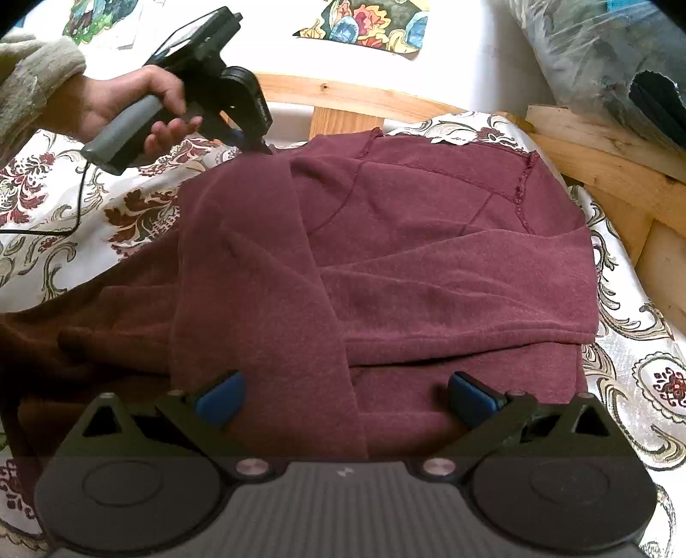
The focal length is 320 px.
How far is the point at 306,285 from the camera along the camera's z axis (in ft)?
0.675

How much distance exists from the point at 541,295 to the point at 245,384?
0.205 meters

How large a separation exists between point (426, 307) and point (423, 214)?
0.366 feet

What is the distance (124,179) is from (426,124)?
1.471 feet

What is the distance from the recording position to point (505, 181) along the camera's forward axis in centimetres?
30.4

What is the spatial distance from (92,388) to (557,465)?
195mm

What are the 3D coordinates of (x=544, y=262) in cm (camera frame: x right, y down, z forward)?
(16.9, -2.9, 23.3)

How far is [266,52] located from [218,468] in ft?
2.094

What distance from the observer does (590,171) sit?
0.311 meters

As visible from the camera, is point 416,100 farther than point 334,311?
Yes

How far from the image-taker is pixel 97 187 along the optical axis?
0.330 meters

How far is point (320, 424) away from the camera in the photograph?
12.7 centimetres

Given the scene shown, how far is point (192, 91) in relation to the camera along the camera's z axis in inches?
9.00

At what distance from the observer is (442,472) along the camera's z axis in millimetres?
53

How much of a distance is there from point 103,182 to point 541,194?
1.907 ft

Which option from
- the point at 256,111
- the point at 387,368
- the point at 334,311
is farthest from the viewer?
the point at 256,111

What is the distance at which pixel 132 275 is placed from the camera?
8.04 inches

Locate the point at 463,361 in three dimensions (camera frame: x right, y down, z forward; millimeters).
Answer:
(63, 35, 163)

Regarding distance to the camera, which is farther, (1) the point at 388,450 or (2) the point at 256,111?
(2) the point at 256,111

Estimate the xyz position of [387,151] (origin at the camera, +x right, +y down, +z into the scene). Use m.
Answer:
(0.051, -0.182, 0.369)

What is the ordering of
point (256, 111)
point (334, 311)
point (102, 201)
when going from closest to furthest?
1. point (334, 311)
2. point (256, 111)
3. point (102, 201)

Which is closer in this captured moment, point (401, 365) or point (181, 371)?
point (181, 371)

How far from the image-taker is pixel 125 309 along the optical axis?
174 millimetres
